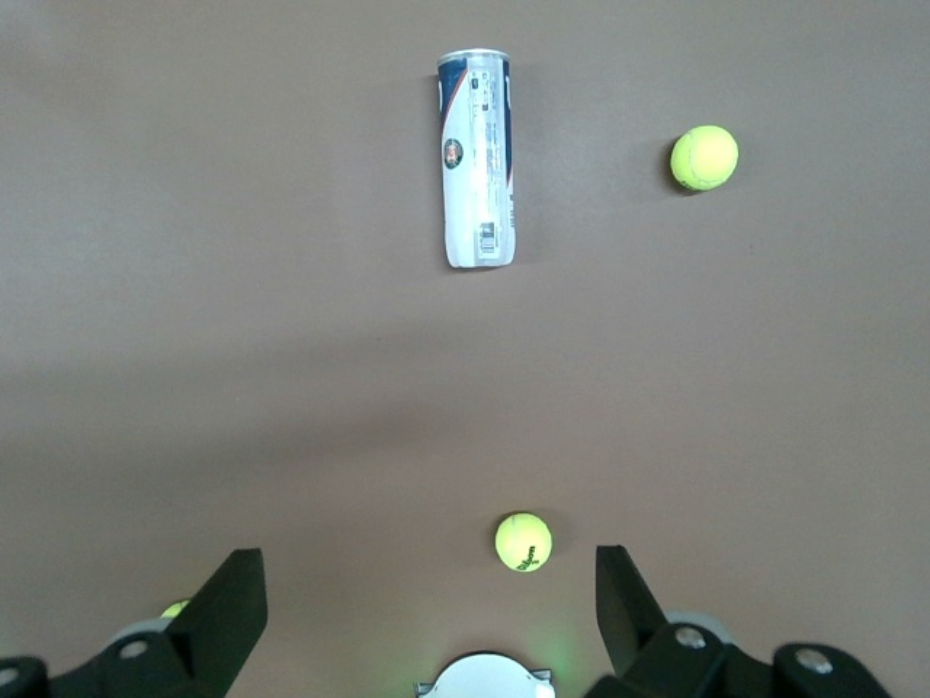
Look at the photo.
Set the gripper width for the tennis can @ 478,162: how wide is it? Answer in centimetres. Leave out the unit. 7.1
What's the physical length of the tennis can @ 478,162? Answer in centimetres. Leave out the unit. 20.9
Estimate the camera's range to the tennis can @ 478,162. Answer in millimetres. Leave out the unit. 564
